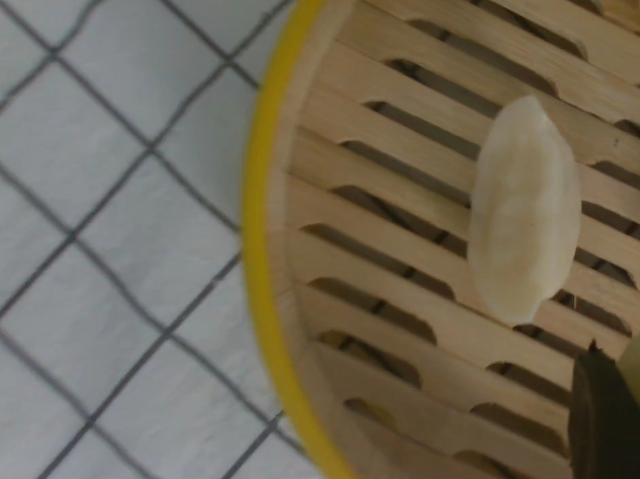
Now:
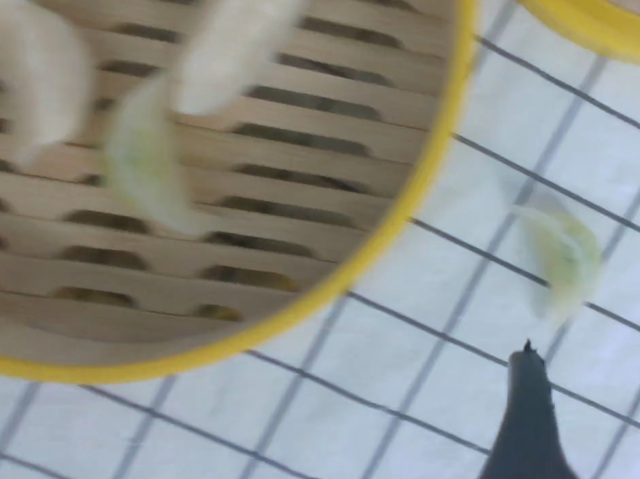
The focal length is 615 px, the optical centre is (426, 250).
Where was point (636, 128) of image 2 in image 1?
out of view
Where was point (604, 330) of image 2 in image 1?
out of view
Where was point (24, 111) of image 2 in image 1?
[491, 238]
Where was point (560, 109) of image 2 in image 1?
out of view
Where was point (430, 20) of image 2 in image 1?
out of view
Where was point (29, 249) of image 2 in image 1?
[442, 392]
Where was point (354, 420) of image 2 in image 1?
out of view
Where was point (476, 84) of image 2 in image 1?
out of view
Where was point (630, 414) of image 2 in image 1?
out of view
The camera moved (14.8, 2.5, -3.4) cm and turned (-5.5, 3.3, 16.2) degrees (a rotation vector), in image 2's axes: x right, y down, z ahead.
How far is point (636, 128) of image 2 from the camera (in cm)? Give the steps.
Match in image 1: out of view, so can't triangulate
Depth by eye ≈ 27.1 cm
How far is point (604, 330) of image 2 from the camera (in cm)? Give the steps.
Match in image 1: out of view, so can't triangulate
Depth by eye ≈ 27.8 cm
